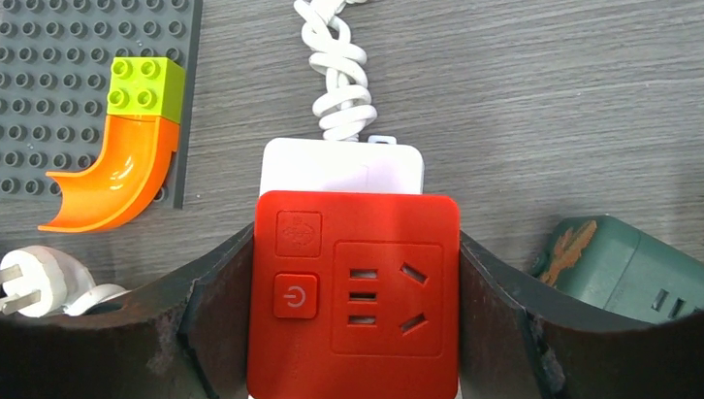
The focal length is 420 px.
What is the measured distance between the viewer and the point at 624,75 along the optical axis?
211mm

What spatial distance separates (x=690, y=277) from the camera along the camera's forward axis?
5.91 inches

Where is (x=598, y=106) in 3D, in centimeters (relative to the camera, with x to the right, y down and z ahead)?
(12.9, -4.9, 21.2)

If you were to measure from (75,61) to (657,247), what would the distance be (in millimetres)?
313

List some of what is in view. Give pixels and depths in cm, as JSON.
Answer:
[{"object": "green adapter", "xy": [631, 270], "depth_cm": 15.3}, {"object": "white multi-colour power strip", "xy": [340, 161], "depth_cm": 20.3}, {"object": "white plug", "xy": [25, 281], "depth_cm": 20.9}, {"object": "red square plug adapter", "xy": [352, 295], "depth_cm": 12.4}, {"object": "grey brick plate", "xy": [79, 91], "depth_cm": 25.2}]

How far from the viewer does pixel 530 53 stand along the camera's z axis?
220 mm

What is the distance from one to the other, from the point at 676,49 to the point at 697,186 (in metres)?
0.07

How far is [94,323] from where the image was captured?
63 millimetres

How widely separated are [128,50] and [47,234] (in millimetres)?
121

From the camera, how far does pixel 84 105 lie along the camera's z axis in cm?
24.7

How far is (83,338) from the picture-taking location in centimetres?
5.3

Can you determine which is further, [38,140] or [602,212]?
[38,140]

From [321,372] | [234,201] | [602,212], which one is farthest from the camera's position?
[234,201]

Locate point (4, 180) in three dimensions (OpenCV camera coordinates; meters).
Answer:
(-0.204, -0.012, 0.250)

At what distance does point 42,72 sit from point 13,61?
0.072 feet

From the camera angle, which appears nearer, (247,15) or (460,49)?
(460,49)

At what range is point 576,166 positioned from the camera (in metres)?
0.21

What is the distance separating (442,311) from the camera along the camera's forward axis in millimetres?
119
